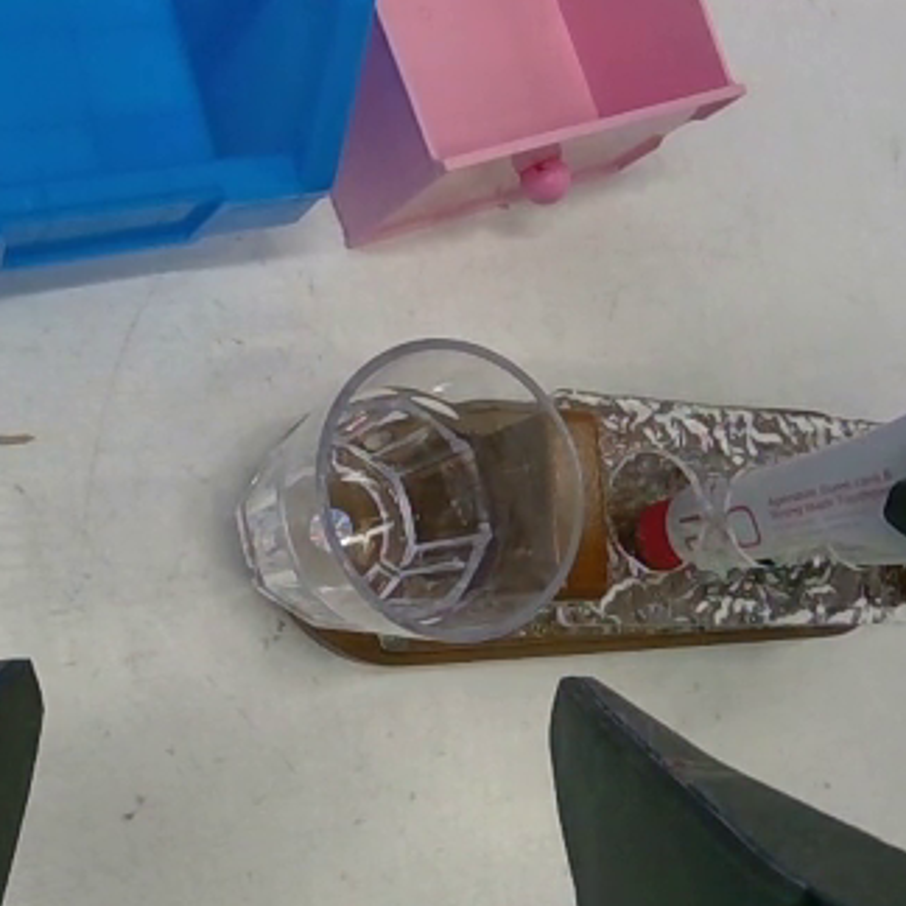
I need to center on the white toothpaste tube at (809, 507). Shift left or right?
Right, I think.
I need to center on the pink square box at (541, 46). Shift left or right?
Right, I think.
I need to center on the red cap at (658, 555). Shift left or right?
Right, I think.
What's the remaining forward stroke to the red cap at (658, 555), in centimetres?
About 14.9 cm along the axis.
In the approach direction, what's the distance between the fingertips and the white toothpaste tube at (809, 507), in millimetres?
Around 153 mm forward.
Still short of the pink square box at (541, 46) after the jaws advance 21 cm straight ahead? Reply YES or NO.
YES
